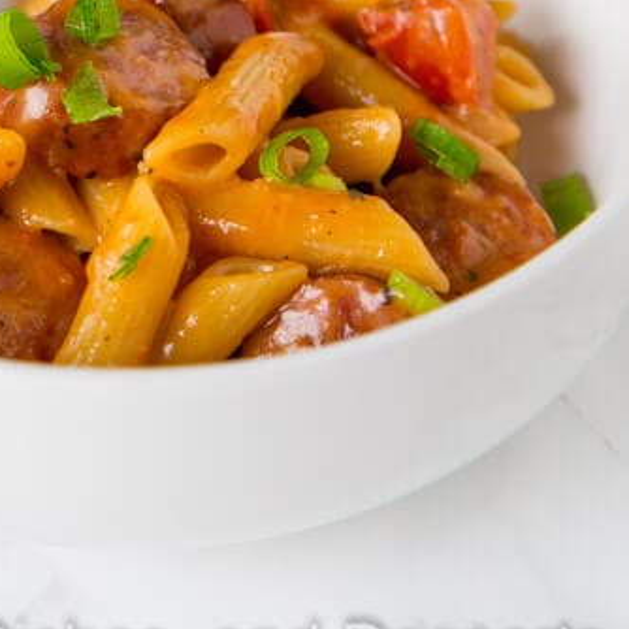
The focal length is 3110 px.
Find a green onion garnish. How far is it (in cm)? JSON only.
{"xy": [12, 49], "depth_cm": 45.3}
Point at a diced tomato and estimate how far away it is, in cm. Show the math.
Position in the image: (437, 44)
Endpoints: (364, 10), (494, 68)
Span in the image = √((494 − 364)² + (68 − 10)²) = 142 px
True span ≈ 2.2 cm
Depth = focal length × true span ÷ span in the image = 3110 × 2.2 ÷ 142 = 48.2 cm
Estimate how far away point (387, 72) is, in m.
0.49
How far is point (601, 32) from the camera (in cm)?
49.1
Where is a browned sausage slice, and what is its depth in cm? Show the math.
Position in the image: (127, 83)
Endpoints: (27, 142), (185, 38)
Span in the image = √((185 − 27)² + (142 − 38)²) = 189 px
True span ≈ 2.8 cm
Depth = focal length × true span ÷ span in the image = 3110 × 2.8 ÷ 189 = 46.1 cm
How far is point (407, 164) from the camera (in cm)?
48.1
